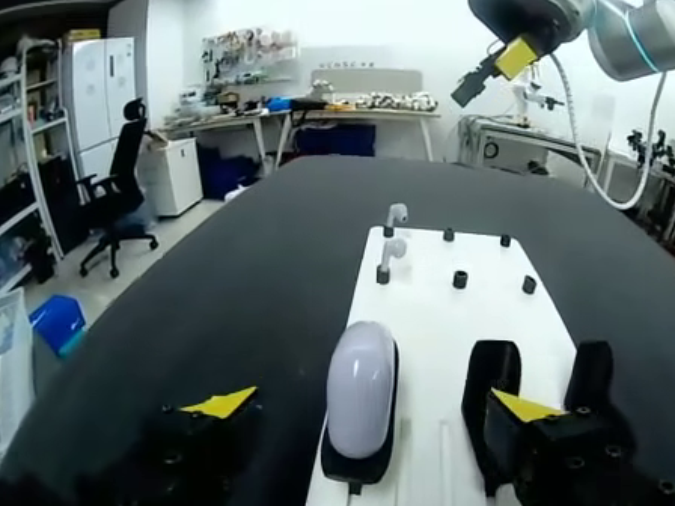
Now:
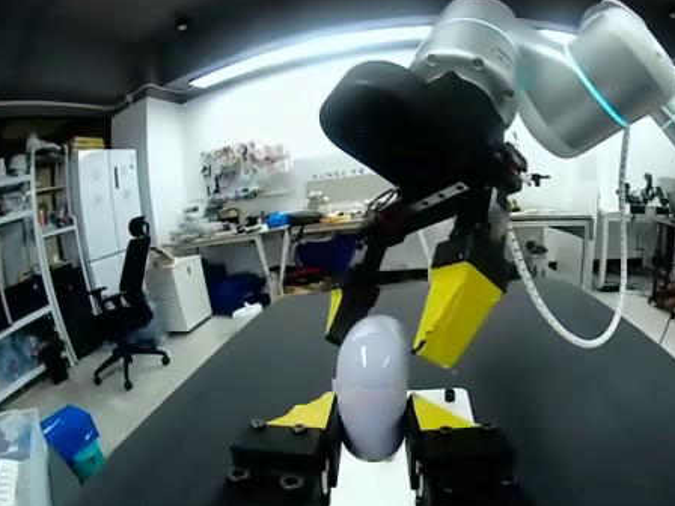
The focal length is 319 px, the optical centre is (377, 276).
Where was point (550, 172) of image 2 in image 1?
[565, 100]
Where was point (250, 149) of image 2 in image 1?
[257, 35]
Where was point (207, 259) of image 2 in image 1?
[201, 144]
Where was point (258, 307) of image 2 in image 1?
[252, 190]
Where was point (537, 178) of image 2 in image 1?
[551, 102]
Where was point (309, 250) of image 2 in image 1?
[308, 137]
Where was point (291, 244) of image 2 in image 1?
[291, 129]
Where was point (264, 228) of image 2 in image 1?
[264, 111]
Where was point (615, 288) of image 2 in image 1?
hidden
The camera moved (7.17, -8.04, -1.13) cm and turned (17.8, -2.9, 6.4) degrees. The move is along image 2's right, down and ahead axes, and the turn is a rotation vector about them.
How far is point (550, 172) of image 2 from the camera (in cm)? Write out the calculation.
Match in image 1: (565, 100)
Lens distortion: too large to triangulate
Depth by eye ≈ 259.3 cm
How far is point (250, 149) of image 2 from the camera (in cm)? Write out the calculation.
Match in image 1: (257, 35)
Lens distortion: too large to triangulate
Depth by eye ≈ 303.0 cm
